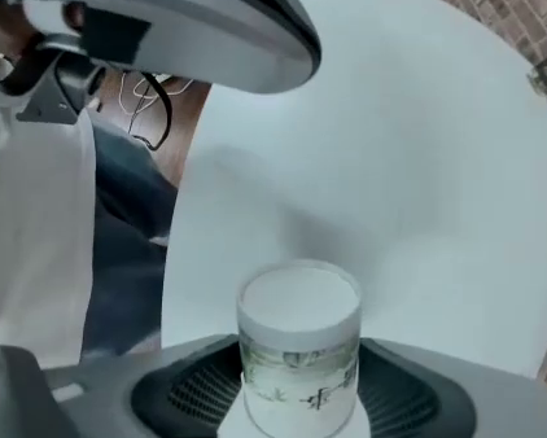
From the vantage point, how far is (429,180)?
0.499ft

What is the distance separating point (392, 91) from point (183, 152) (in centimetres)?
105.6

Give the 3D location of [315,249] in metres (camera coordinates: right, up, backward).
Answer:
(0.035, -0.025, -0.157)

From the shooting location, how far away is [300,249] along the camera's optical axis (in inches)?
6.22

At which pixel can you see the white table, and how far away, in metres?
(427,158), 0.155 metres

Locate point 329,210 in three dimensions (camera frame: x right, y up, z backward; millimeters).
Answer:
(47, 8, -159)

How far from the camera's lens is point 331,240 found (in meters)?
0.156

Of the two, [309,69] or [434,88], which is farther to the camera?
[434,88]

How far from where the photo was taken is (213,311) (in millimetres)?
161

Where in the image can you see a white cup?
[300, 345]

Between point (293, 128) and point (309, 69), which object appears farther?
point (293, 128)

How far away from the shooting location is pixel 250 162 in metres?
0.172

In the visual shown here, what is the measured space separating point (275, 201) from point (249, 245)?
0.043 m

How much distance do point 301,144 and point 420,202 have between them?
12.2cm

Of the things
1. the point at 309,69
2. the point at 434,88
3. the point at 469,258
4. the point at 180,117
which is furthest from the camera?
the point at 180,117

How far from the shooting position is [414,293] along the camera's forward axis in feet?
0.465

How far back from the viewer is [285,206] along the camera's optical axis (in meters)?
0.164

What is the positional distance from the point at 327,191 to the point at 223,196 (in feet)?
0.293

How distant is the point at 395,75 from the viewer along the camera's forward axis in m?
0.168
